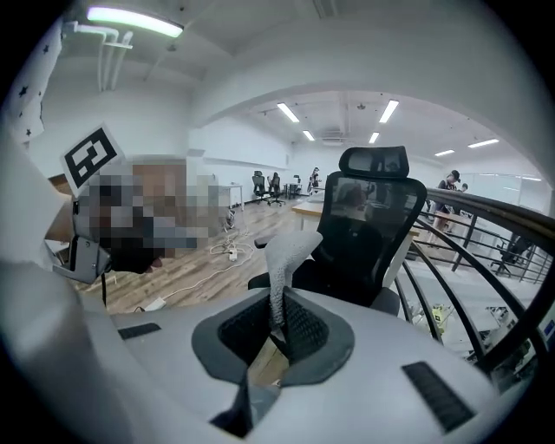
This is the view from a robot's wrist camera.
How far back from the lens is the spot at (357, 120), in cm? 345.4 centimetres
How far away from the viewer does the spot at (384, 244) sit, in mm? 470 millimetres
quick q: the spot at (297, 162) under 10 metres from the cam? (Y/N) Y
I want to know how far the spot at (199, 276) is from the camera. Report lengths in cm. 119.6 centimetres
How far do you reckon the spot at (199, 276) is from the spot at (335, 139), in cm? 657.9 centimetres
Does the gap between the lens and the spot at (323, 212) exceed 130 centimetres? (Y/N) N
